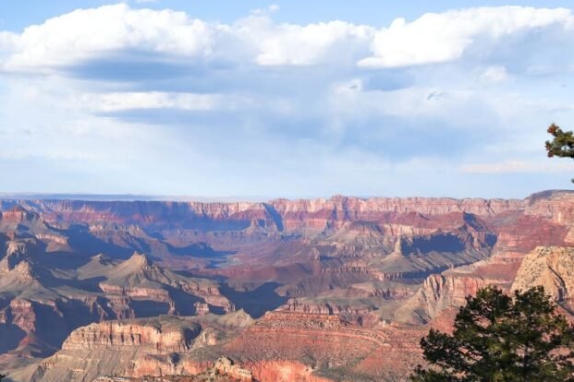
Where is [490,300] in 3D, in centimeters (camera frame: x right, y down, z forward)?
(758, 415, 2365)

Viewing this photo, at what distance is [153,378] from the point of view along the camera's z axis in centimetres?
6132

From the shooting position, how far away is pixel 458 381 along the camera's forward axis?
74.2ft

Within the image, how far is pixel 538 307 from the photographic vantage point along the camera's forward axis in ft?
74.1

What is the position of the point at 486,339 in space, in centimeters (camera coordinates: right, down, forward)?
(705, 532, 2235)

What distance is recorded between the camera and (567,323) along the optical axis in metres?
22.9

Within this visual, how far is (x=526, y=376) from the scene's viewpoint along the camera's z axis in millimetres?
21439

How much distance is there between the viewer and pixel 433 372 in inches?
913

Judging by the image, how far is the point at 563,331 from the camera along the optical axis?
70.5ft

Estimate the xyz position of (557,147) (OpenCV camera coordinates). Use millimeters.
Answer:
(6150, -985, 14741)

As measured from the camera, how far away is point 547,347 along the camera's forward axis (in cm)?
2179

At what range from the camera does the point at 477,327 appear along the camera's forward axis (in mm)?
23070
